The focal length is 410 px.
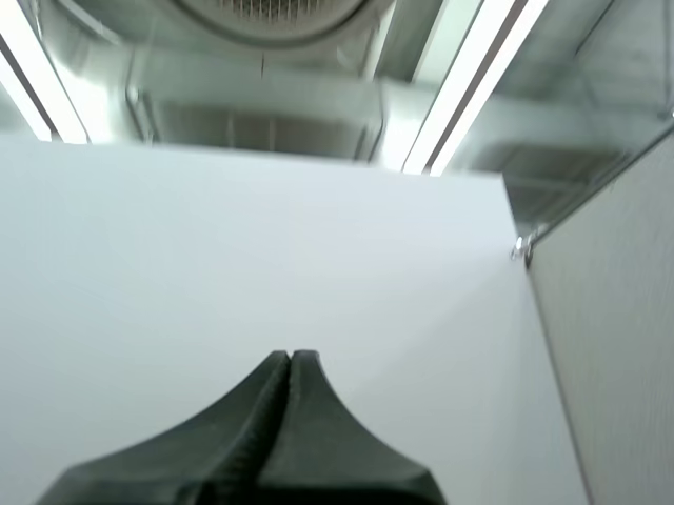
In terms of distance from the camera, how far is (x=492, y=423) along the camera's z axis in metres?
0.53

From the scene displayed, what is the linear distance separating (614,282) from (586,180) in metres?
2.27

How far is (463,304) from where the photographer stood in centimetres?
59.8

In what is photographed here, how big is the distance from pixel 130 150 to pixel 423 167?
168.8 cm

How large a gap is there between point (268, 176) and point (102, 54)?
1.86 m

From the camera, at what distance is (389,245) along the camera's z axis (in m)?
0.62

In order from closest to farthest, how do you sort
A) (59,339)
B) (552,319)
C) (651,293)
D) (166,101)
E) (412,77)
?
(651,293) < (59,339) < (552,319) < (166,101) < (412,77)

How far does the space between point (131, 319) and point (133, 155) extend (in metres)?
0.26

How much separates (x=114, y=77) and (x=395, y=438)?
2.09 m

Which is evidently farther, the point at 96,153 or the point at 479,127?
the point at 479,127

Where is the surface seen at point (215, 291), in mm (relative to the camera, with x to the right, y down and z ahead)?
(-165, 47, 541)

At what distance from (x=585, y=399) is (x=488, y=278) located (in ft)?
0.67

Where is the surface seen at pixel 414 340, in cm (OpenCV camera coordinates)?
(10.2, 11.5, 56.0)

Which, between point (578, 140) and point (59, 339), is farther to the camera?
point (578, 140)

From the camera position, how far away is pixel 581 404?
20.71 inches

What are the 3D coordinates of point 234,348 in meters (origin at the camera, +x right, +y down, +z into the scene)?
(-0.133, 0.116, 0.513)

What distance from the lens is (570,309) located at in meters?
0.56

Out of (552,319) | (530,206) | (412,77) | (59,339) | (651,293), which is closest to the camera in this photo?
(651,293)

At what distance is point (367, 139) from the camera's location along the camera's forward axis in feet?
7.07

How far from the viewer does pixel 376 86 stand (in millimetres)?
2166

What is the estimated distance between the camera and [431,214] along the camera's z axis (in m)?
0.66

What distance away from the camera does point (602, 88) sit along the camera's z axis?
2.17 meters

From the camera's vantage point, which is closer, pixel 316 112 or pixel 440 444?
pixel 440 444
